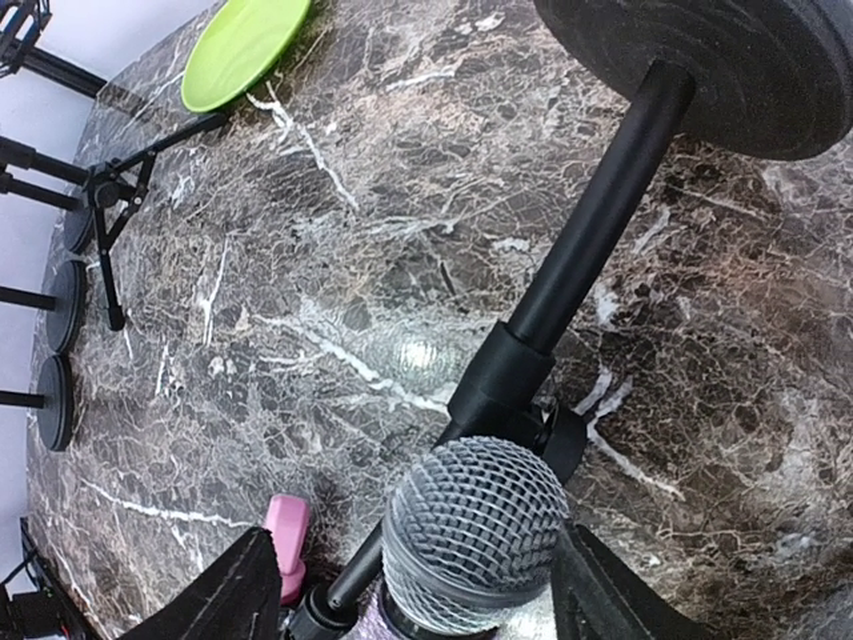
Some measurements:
Scanning this image left to right, as in English, would you reach the green plate @ (x=249, y=32) before or after the centre? -> Before.
In the picture, is moving to the green plate @ (x=249, y=32) from the centre a move away from or towards the right edge? -> Away from.
